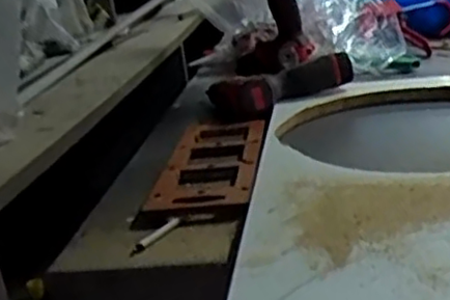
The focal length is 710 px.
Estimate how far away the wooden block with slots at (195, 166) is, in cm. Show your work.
Edges: (141, 211), (264, 121)
True size ≈ 18.0 cm
Apparent size = √((264 - 141)² + (211 - 121)²) = 152 px
Depth = focal length · true size / apparent size = 710 · 18.0 / 152 = 84.1 cm
